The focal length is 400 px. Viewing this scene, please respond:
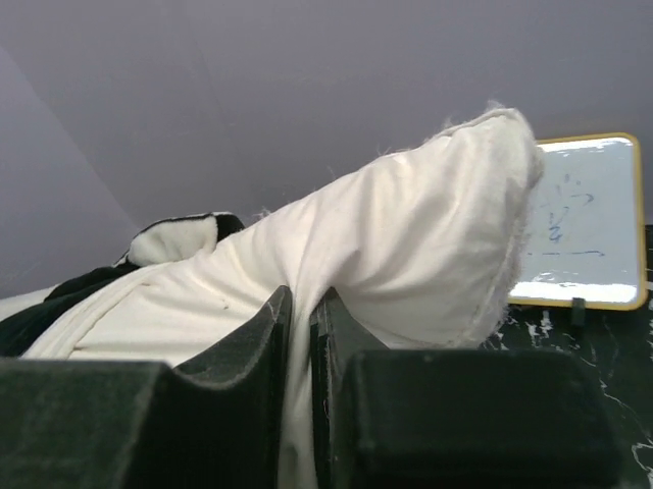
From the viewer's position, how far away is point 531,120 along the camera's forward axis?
0.51 m

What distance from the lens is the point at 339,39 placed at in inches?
20.74

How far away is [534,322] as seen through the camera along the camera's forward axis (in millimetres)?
474

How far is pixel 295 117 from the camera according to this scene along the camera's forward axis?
628 millimetres

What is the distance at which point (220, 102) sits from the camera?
25.96 inches

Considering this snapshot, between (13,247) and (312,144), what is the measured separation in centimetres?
60.8

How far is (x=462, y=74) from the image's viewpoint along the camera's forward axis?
500mm

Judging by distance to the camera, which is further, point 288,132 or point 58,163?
point 58,163

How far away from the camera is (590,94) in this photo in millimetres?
463

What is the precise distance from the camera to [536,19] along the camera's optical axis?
1.435 ft

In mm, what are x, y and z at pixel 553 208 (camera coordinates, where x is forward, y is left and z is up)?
(481, -273, 48)

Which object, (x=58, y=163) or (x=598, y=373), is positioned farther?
(x=58, y=163)

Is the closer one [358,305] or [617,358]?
[358,305]

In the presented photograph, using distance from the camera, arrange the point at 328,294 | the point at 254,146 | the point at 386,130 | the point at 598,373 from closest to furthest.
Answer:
the point at 328,294
the point at 598,373
the point at 386,130
the point at 254,146

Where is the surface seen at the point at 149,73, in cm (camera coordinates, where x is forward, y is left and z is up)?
(67.4, 30.1, 29.6)

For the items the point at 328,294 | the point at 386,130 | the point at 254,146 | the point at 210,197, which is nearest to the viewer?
the point at 328,294

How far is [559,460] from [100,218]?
102.5cm

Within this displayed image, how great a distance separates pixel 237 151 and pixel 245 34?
7.91 inches

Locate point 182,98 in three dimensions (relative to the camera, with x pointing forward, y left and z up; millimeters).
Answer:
(684, 249, 257)

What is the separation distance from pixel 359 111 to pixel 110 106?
1.627 feet

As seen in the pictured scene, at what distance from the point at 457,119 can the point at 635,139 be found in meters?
0.20

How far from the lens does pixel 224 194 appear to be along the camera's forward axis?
79.6 cm

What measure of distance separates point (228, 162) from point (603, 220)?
1.932 ft
